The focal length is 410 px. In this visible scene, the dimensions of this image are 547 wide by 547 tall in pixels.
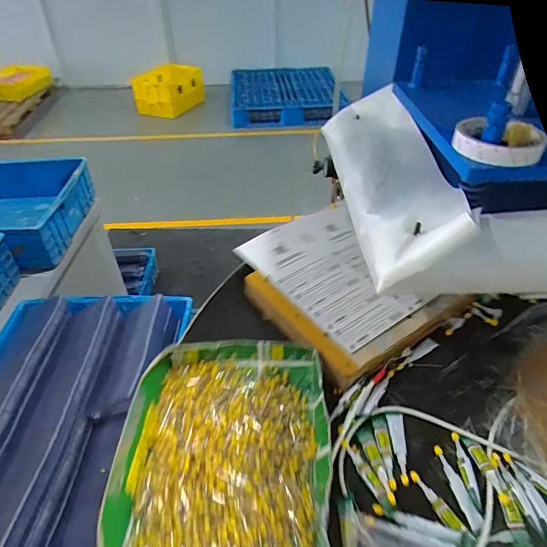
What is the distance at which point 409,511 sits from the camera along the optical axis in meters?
0.394

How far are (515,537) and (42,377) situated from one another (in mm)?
669

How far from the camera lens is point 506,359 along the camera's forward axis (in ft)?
1.770

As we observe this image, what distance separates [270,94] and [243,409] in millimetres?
2292

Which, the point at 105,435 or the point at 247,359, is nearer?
the point at 247,359

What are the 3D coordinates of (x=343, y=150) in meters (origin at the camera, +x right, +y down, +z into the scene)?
(0.109, -0.191, 0.630)

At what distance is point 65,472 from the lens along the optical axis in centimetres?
58.7

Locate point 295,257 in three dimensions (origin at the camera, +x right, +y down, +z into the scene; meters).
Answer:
(0.034, -0.024, 0.619)

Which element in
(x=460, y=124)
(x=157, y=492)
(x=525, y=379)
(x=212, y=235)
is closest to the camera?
(x=157, y=492)

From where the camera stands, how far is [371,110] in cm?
65.7

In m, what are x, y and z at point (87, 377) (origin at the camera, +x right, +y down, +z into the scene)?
(-0.300, 0.167, 0.653)

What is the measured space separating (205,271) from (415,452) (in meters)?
1.427

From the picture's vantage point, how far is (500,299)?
61.3 cm

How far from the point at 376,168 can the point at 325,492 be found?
399 mm

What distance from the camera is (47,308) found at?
74.1 centimetres

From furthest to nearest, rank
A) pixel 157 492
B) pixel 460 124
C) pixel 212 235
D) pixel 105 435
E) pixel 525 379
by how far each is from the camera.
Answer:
pixel 212 235 → pixel 105 435 → pixel 525 379 → pixel 460 124 → pixel 157 492

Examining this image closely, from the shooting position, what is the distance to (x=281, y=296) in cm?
57.0

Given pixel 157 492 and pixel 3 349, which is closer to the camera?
pixel 157 492

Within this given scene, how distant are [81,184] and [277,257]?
616mm

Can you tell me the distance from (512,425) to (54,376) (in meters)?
0.660

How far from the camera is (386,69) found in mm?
1065

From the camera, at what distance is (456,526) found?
0.381 metres
